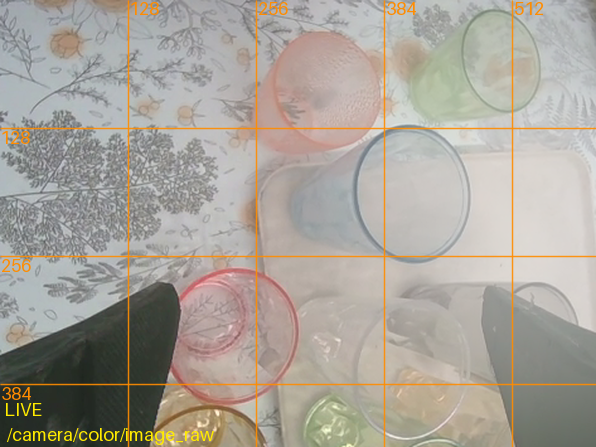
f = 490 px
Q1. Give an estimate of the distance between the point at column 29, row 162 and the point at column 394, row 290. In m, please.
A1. 0.306 m

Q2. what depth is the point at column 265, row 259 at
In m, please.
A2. 0.398 m

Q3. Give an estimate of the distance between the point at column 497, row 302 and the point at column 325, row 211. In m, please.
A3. 0.195 m

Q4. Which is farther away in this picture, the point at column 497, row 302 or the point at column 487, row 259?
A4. the point at column 487, row 259

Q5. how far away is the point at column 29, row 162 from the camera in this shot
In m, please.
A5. 0.350 m

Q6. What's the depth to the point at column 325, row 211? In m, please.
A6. 0.322 m

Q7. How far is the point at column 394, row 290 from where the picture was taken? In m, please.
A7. 0.445 m

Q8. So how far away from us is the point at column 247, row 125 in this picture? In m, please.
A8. 0.406 m

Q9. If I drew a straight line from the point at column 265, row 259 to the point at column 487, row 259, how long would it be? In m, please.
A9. 0.231 m

